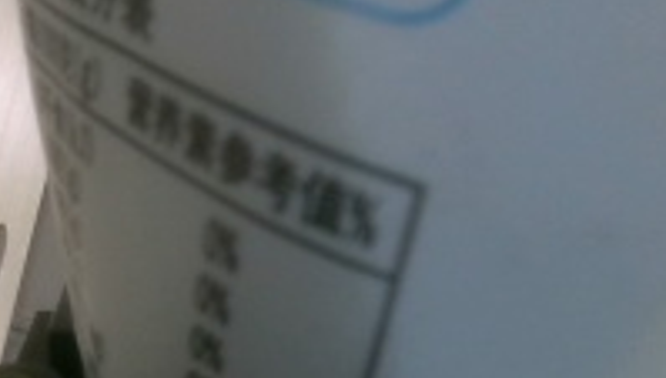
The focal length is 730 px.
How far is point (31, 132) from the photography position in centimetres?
44.0

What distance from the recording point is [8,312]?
49.3cm

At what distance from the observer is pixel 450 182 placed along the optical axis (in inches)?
1.91

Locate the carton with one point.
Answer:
[550,155]

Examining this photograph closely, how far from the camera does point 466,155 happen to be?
0.048 m

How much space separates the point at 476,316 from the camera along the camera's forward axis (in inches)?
2.05

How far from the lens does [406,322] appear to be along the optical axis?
0.171ft

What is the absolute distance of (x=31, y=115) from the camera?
1.413ft
